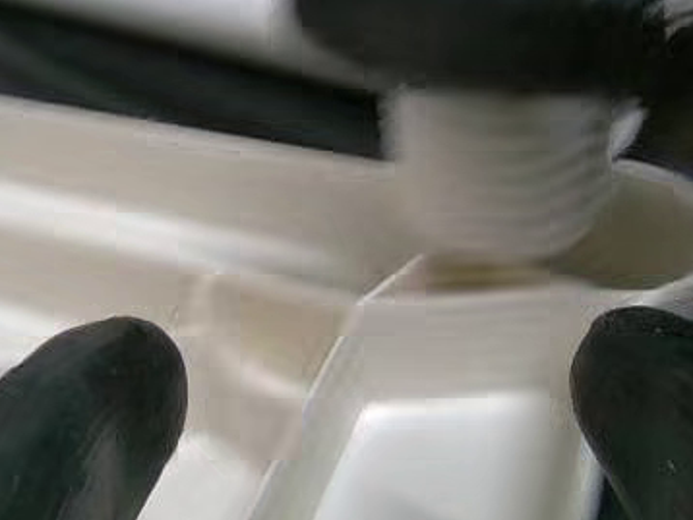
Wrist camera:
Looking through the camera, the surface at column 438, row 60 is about 0.110 m away.
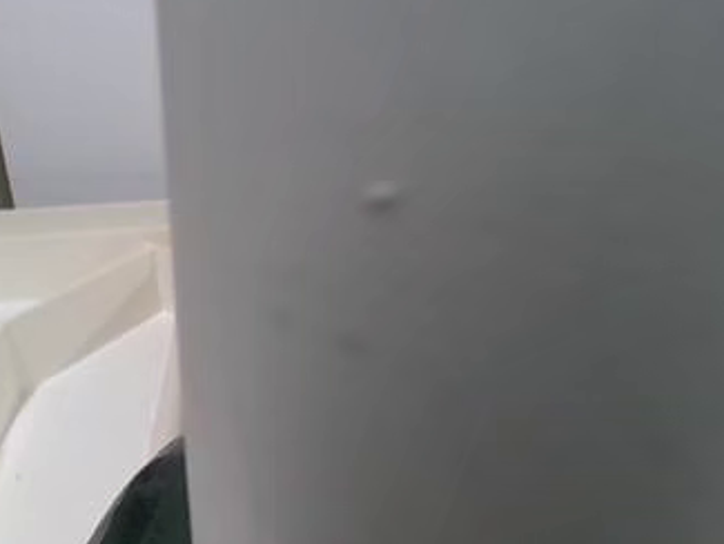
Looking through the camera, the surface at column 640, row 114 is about 0.049 m away.
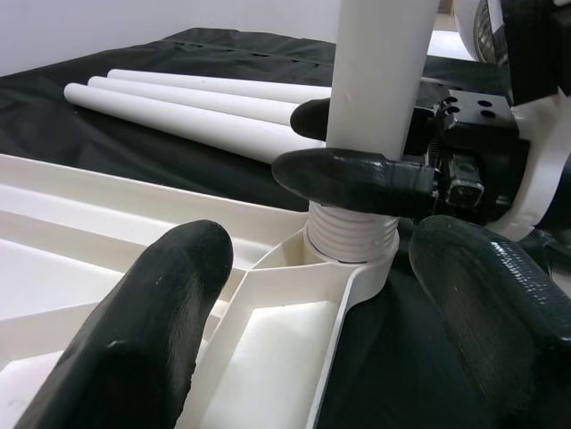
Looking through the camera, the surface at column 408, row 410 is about 0.164 m away.
